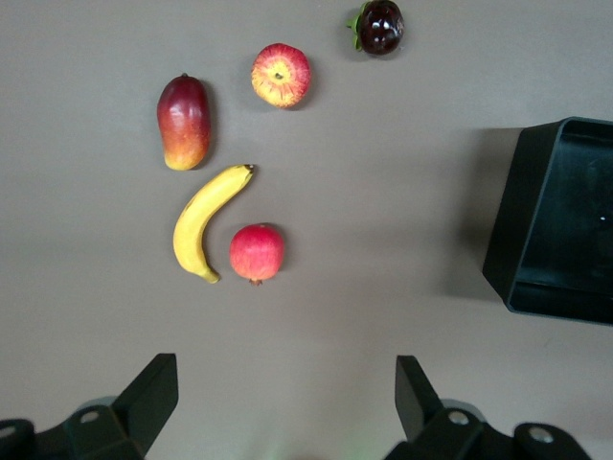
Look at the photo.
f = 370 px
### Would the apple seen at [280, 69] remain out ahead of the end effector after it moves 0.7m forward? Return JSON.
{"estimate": false}

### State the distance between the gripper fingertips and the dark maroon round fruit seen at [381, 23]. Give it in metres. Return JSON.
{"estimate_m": 0.423}

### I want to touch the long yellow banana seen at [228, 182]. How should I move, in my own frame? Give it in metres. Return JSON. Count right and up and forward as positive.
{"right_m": -0.102, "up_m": 0.102, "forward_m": 0.356}

